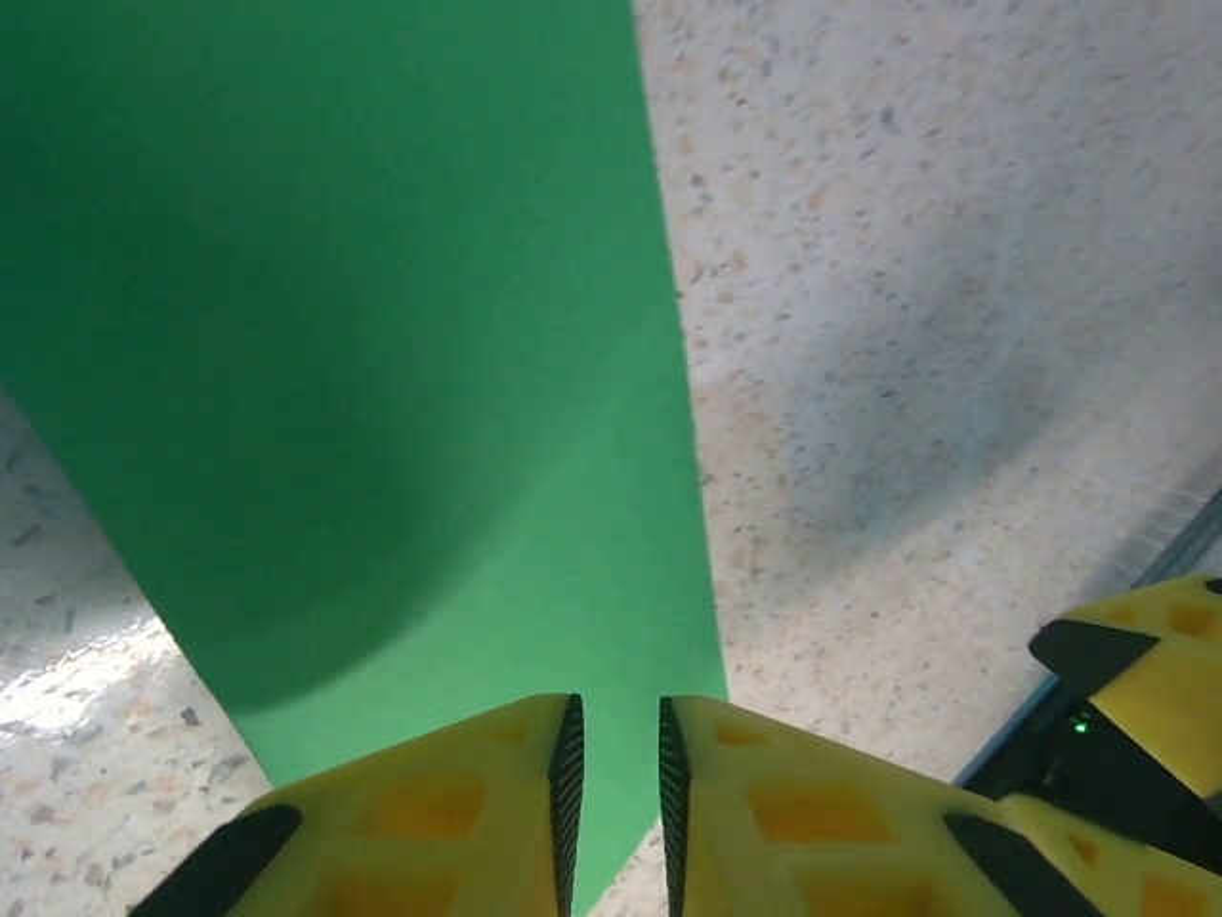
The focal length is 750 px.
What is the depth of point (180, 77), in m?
0.082
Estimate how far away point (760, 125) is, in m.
0.138
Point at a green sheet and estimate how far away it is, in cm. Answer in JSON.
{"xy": [340, 344], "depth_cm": 10.3}
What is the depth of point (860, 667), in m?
0.238
